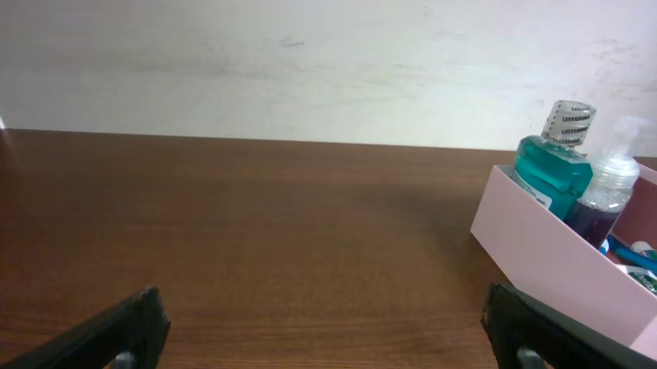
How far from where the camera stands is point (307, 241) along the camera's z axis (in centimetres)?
37.5

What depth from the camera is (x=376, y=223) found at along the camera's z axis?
0.411 m

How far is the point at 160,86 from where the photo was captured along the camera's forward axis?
570 millimetres

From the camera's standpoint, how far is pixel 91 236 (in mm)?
360

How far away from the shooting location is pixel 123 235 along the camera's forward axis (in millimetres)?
364

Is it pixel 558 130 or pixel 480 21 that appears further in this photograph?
pixel 480 21

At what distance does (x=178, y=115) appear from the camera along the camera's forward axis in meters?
0.596

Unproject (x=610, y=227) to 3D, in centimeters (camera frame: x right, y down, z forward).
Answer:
(25.6, 3.8, 30.2)

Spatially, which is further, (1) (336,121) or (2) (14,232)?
(1) (336,121)

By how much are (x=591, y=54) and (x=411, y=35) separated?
0.308m

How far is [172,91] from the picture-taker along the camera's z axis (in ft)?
1.884

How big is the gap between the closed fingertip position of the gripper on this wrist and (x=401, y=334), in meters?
0.214

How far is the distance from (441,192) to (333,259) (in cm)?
22.2

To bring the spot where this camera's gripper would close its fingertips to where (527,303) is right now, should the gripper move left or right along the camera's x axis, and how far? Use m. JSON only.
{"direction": "right", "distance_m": 0.047}

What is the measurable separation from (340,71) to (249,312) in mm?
417

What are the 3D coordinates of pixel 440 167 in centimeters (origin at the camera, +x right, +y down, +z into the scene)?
(18.5, -3.0, 55.8)

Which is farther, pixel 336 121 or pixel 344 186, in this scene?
pixel 336 121

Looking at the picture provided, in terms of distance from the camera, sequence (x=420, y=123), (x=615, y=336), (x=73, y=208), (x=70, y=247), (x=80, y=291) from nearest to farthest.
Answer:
(x=615, y=336) → (x=80, y=291) → (x=70, y=247) → (x=73, y=208) → (x=420, y=123)

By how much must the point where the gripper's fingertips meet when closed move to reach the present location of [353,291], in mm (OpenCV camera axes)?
(23, 67, 221)

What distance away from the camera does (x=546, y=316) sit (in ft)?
0.235

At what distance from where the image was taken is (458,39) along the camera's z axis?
53.9cm

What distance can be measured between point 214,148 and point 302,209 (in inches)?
9.44

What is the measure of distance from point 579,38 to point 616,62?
8.6 centimetres

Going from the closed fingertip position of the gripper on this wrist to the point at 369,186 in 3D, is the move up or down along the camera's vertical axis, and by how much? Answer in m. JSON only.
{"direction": "up", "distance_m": 0.033}

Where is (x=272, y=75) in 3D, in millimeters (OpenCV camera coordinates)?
(-98, -187, 564)

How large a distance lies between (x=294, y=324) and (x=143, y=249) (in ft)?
0.608

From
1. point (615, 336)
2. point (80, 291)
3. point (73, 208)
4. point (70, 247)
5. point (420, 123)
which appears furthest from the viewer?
point (420, 123)
